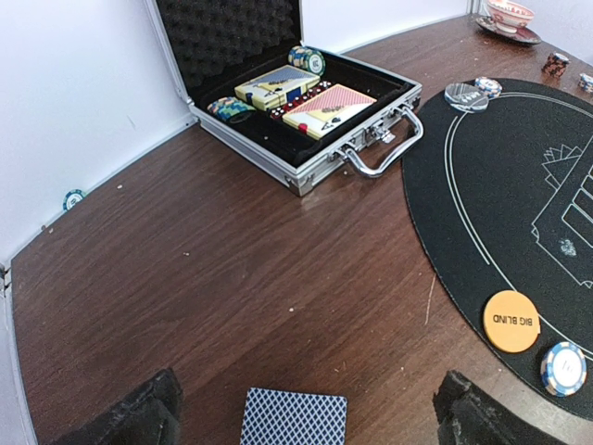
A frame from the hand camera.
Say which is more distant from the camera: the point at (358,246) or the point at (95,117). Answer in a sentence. When the point at (358,246) and the point at (95,117) are compared by camera distance, the farther is the point at (95,117).
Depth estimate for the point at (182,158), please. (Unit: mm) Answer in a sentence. The point at (182,158) has a depth from the camera of 346 millimetres.
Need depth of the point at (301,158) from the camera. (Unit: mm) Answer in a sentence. The camera sees the point at (301,158) at a depth of 263 millimetres.
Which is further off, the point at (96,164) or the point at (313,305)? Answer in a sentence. From the camera's viewpoint, the farther of the point at (96,164) and the point at (313,305) is the point at (96,164).
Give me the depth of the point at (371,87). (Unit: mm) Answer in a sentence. In this image, the depth of the point at (371,87) is roughly 358 millimetres.
